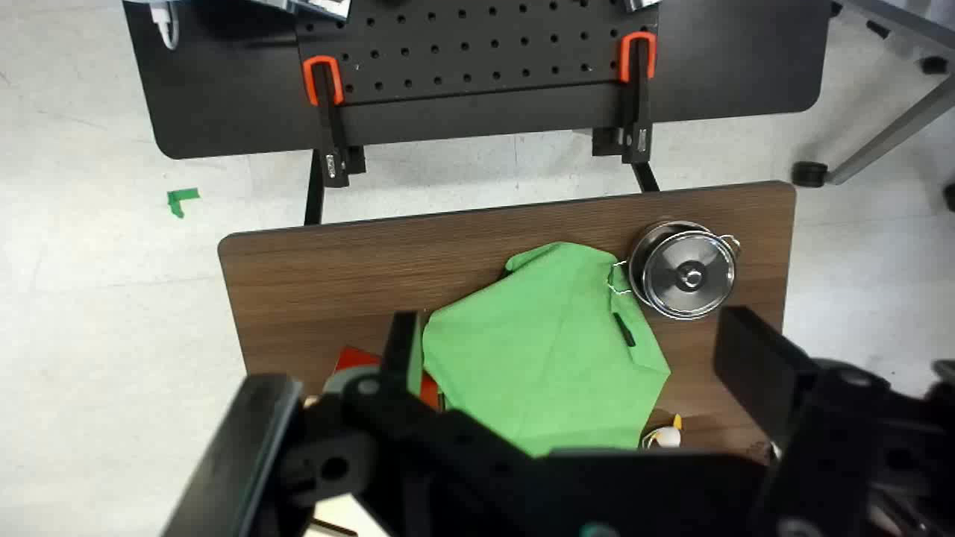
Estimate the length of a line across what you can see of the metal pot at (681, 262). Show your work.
Real span ≈ 11.0 cm
Opposite edges: (634, 246), (731, 290)
Apparent span = sqrt((731 - 634)^2 + (290 - 246)^2) = 107 px
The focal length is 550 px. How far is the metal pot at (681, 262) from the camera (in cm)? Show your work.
Depth = focal length * real span / apparent span = 550 * 11.0 / 107 = 56.5 cm
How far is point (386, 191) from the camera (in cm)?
128.0
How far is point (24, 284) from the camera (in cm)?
135.8
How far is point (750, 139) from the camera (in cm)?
126.0
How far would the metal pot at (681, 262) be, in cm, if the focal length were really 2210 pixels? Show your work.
Depth = focal length * real span / apparent span = 2210 * 11.0 / 107 = 227.2 cm
